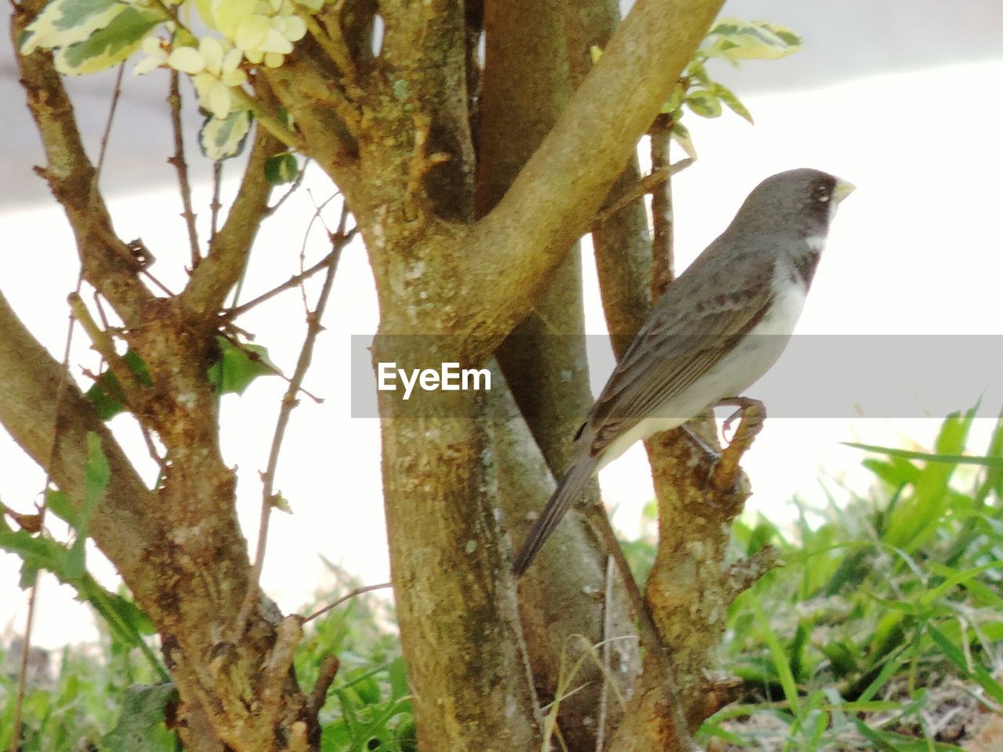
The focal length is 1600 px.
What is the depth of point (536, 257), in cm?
30.3
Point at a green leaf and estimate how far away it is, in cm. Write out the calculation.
Position in the image: (88, 504)
Edges: (72, 579), (99, 436)
Apparent size = sqrt((99 - 72)^2 + (579 - 436)^2) = 146 px
Real size: about 2.9 cm
Distance from the camera = focal length * real size / apparent size = 1600 * 2.9 / 146 = 31.8 cm
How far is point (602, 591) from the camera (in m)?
0.363
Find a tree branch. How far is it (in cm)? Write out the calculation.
Position in the image: (77, 181)
Edges: (14, 12), (132, 325)
Apparent size = sqrt((132 - 14)^2 + (325 - 12)^2) = 335 px
Real size: about 7.1 cm
Distance from the camera = focal length * real size / apparent size = 1600 * 7.1 / 335 = 33.9 cm
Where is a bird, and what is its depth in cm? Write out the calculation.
Position in the image: (705, 331)
Edges: (512, 569), (834, 178)
Apparent size = sqrt((834 - 512)^2 + (569 - 178)^2) = 507 px
Real size: about 11.9 cm
Distance from the camera = focal length * real size / apparent size = 1600 * 11.9 / 507 = 37.6 cm
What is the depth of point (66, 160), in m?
0.342
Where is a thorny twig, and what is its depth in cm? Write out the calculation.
Position in the image: (285, 417)
Edges: (233, 640), (345, 207)
Apparent size = sqrt((345 - 233)^2 + (640 - 207)^2) = 447 px
Real size: about 9.0 cm
Distance from the camera = focal length * real size / apparent size = 1600 * 9.0 / 447 = 32.2 cm
